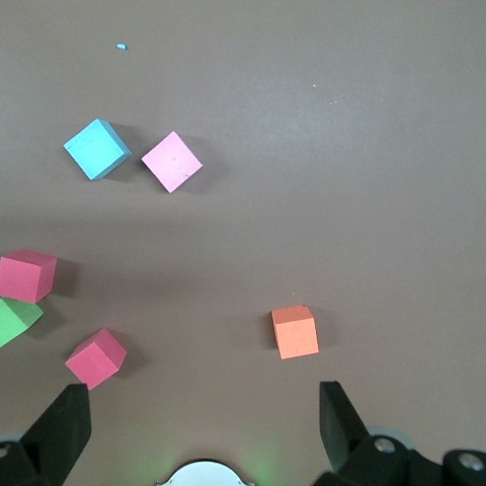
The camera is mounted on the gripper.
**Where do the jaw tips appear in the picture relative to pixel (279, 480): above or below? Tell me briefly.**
The jaw tips appear above pixel (279, 480) in the picture.

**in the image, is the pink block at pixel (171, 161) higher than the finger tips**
Yes.

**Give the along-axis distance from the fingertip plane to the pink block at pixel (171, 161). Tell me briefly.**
It's 39.9 cm.

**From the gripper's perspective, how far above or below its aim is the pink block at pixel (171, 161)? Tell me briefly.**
Nudge it 13.0 cm up.

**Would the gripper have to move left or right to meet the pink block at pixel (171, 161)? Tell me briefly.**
I'd say left.

